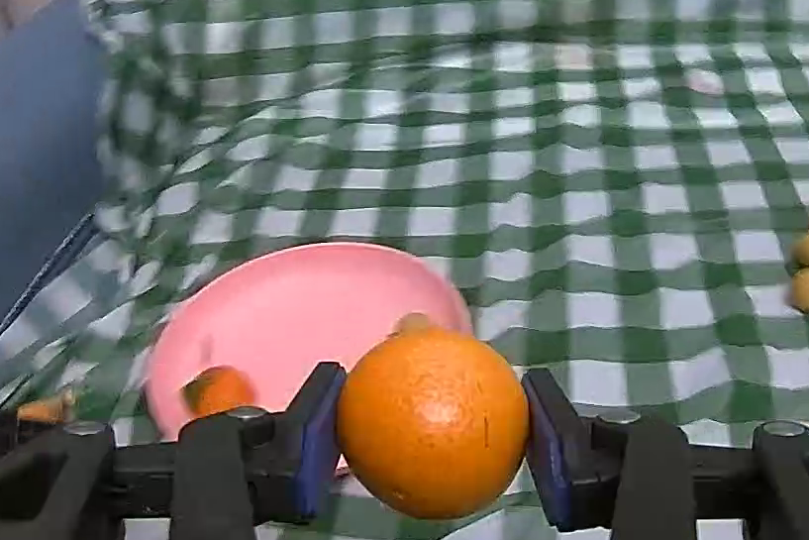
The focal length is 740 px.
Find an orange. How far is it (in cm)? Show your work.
Pixel: (435, 420)
Endpoints: (340, 400), (524, 446)
Size in pixels = √((524 − 340)² + (446 − 400)²) = 190 px
True size ≈ 3.3 cm
Distance from the camera = focal length × true size / size in pixels = 740 × 3.3 / 190 = 12.9 cm
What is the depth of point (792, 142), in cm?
57.4
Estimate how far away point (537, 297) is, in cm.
47.5
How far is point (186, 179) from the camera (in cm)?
64.9
